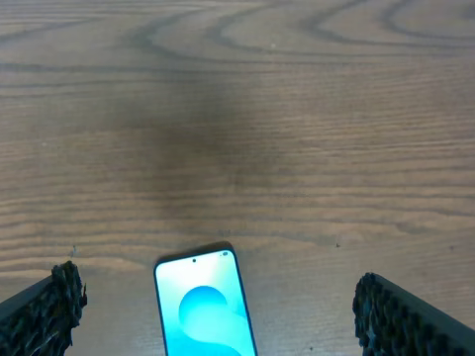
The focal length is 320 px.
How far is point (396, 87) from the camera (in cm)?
34.8
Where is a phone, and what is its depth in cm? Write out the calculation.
Position in the image: (206, 319)
Endpoints: (160, 314), (244, 297)
Size in the image = sqrt((244 - 160)^2 + (314 - 297)^2) = 86 px
Real size: about 7.4 cm
Depth = focal length * real size / size in the image = 320 * 7.4 / 86 = 27.5 cm
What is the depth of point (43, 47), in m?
0.36
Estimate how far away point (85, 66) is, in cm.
35.2
